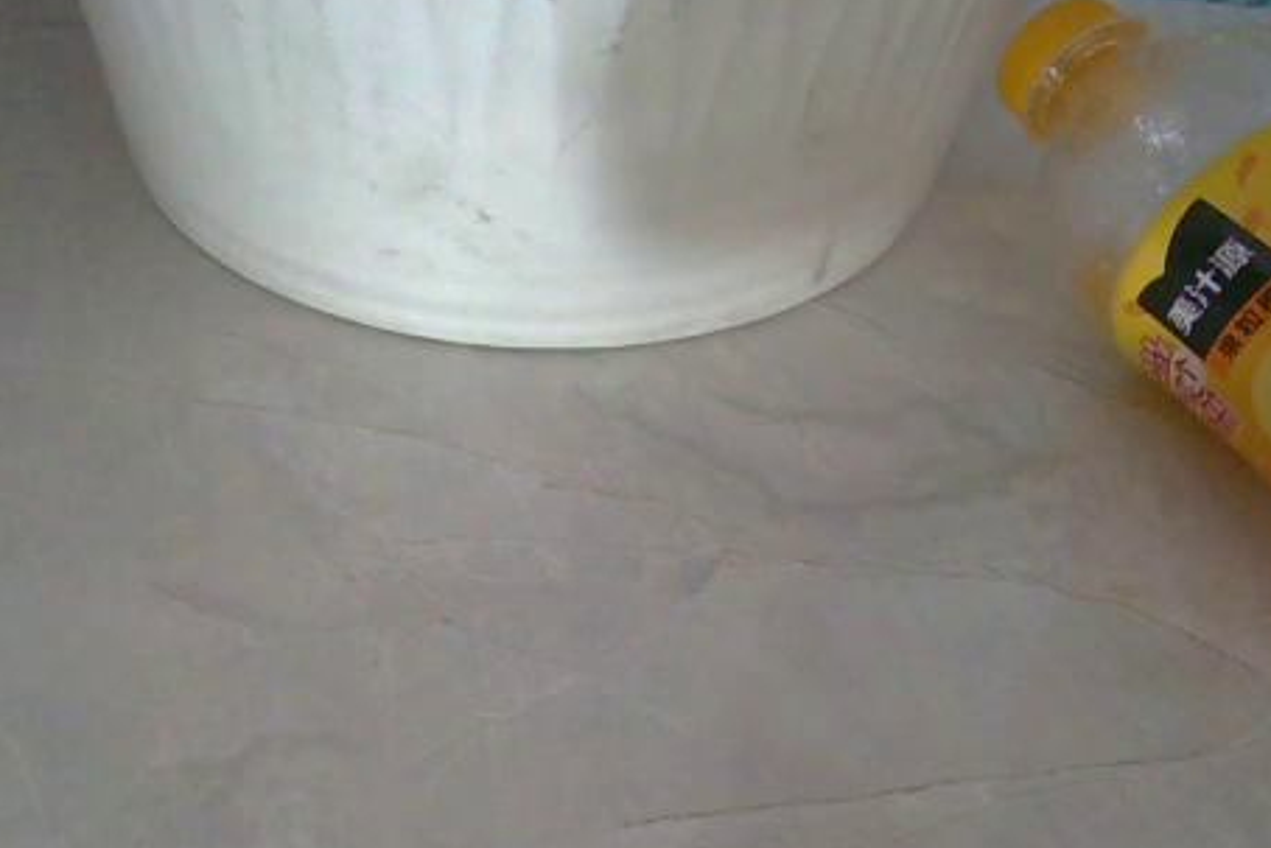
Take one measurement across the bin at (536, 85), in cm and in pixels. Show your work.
Physical span ≈ 18.4 cm
Edges: (118, 118), (958, 118)
Span in the image = 958 - 118 = 840 px
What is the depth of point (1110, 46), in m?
0.247
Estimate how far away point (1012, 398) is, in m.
0.234
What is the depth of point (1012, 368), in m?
0.240
